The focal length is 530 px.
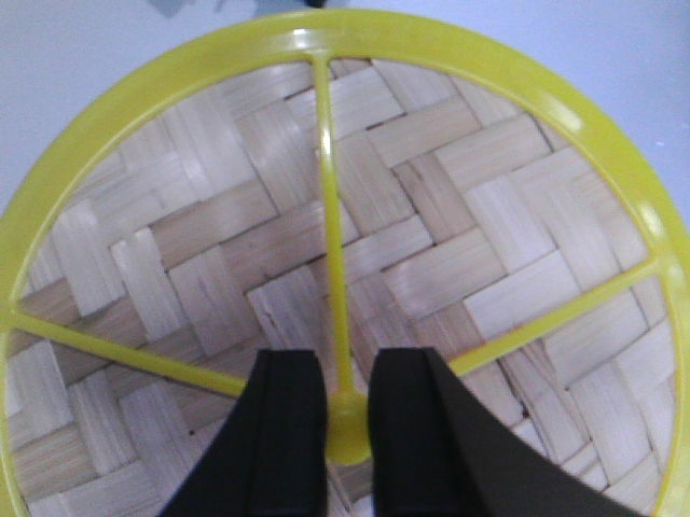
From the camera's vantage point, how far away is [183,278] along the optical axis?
5.87 inches

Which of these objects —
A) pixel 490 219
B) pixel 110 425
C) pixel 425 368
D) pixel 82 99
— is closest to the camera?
pixel 425 368

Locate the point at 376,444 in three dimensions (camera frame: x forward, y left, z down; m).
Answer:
(0.085, -0.006, 0.032)

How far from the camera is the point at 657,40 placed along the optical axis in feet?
1.305

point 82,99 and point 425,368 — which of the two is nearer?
point 425,368

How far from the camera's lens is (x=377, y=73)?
0.558 ft

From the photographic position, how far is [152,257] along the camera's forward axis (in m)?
0.152

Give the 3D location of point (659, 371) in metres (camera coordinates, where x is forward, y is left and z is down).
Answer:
(0.158, -0.094, 0.037)

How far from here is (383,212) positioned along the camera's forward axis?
155 millimetres

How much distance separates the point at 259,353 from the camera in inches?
4.19

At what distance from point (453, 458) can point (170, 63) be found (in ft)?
0.445

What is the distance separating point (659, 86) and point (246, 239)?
369mm

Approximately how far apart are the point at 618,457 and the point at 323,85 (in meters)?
0.136

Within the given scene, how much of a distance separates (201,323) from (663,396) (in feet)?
0.442

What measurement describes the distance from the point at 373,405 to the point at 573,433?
8.1 cm

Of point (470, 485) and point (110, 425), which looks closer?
point (470, 485)

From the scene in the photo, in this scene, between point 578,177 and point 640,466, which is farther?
point 578,177

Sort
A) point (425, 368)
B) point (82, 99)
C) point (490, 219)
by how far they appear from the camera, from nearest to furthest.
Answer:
point (425, 368) → point (490, 219) → point (82, 99)

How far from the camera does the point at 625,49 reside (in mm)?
399

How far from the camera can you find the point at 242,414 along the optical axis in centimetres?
8.7

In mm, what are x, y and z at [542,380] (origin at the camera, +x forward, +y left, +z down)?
(149, -56, 37)

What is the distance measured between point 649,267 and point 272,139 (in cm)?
12.2

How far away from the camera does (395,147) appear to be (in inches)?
6.44
